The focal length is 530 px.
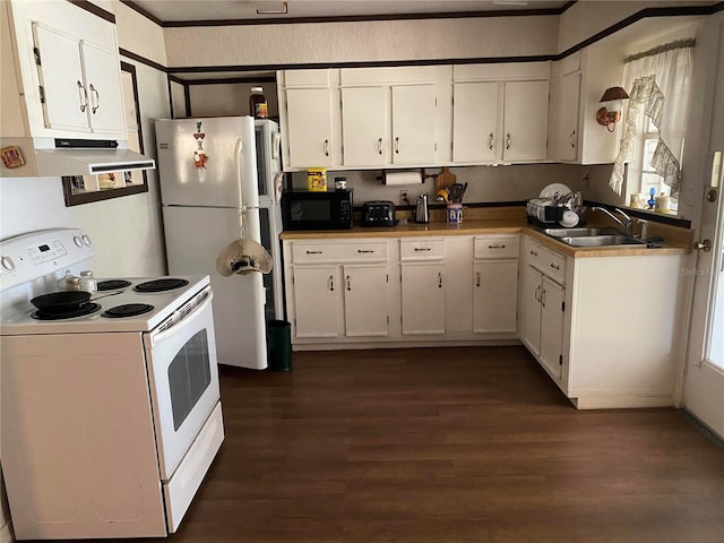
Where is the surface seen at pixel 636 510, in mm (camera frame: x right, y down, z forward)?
(1153, 1006, 2230)

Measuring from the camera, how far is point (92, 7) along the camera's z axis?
2438mm

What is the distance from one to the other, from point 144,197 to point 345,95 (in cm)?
165

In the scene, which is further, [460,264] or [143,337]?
[460,264]

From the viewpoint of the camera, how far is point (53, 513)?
2105 mm

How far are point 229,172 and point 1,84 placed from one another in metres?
1.68

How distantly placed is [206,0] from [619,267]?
308 cm

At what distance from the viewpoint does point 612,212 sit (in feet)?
12.4

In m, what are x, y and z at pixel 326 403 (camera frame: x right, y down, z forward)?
(-0.22, 0.82, 3.30)

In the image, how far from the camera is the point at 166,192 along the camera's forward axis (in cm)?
365

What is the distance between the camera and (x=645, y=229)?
10.4ft

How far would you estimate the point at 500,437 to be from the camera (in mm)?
2840

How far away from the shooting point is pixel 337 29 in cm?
396

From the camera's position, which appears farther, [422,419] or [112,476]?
[422,419]

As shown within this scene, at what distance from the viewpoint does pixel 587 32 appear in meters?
3.45

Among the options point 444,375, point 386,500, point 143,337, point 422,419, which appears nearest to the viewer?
point 143,337

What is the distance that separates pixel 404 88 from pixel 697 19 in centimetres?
191

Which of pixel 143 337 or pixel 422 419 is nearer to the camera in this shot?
pixel 143 337

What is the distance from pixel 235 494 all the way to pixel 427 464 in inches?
36.1

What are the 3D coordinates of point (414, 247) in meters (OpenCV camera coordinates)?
(0.40, -0.18, 3.99)

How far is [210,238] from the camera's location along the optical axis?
3633mm

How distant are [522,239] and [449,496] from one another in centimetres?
216

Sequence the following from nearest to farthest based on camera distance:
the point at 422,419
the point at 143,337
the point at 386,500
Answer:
the point at 143,337, the point at 386,500, the point at 422,419
